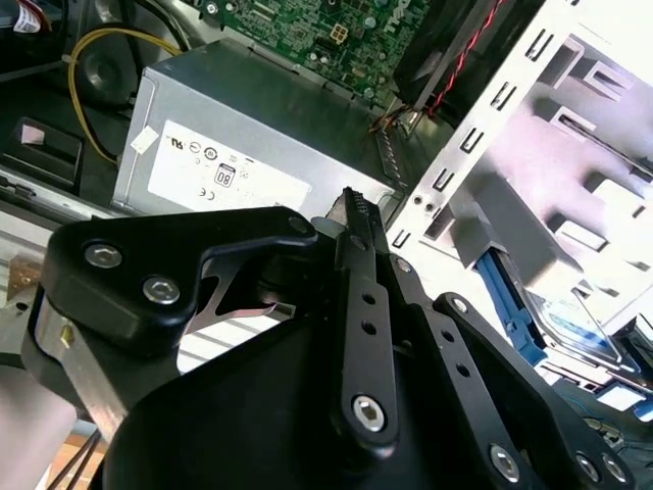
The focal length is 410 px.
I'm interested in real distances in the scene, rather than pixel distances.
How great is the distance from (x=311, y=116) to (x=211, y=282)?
172mm

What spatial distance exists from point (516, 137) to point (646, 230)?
178 millimetres

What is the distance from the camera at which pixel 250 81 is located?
0.242 meters

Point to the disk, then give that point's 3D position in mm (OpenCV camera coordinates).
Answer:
(571, 327), at (187, 64, 304)

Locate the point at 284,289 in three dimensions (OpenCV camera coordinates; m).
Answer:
(-0.011, 0.013, 0.111)

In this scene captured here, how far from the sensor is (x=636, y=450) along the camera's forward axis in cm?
192.3

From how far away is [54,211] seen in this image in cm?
21.3

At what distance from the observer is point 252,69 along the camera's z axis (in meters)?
0.269

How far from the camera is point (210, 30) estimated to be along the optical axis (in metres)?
0.307

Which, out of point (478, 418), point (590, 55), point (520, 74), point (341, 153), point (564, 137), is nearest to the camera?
point (478, 418)

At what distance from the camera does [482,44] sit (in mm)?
170

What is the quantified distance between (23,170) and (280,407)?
8.50 inches

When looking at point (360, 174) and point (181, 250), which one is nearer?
point (181, 250)

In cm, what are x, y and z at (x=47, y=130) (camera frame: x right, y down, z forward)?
(-14.3, -5.8, 20.5)

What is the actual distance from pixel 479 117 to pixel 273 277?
0.401 feet

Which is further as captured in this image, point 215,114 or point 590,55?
point 590,55

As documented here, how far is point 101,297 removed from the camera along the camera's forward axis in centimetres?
6.8

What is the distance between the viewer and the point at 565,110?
1.011ft
